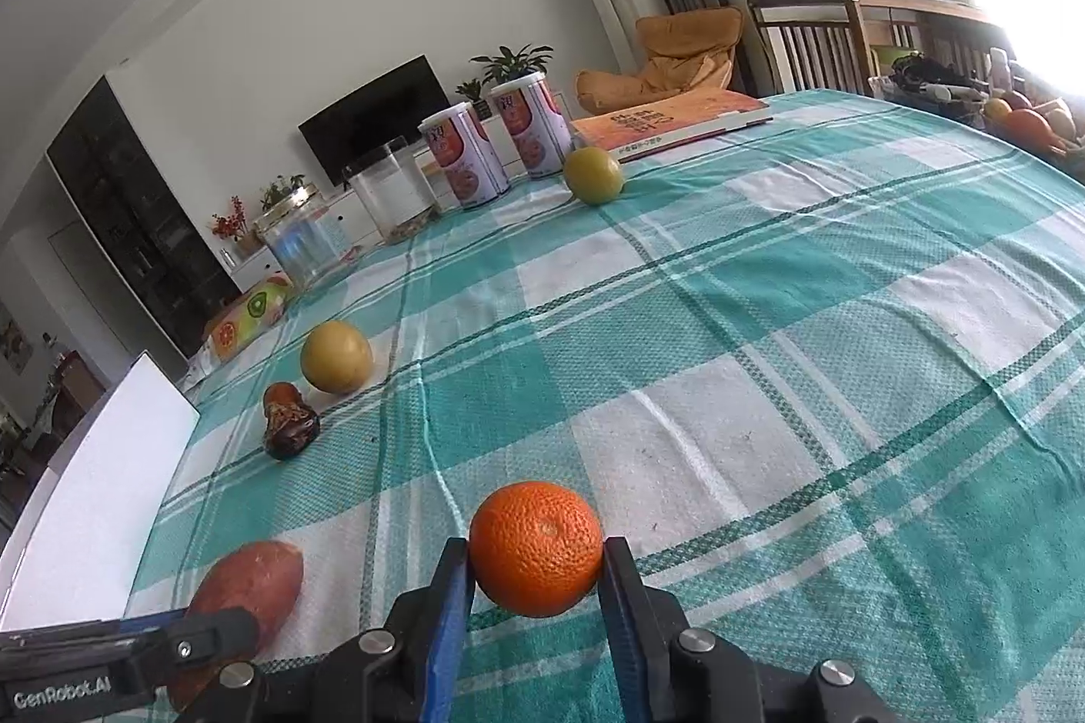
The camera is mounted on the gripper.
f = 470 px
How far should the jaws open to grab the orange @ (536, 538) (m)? ~0.032 m.
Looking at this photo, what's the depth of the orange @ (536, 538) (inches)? ~4.2 in.
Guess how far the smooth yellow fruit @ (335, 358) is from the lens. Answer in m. ~0.279 m.
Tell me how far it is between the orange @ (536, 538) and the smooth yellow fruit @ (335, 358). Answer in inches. ~8.9 in.
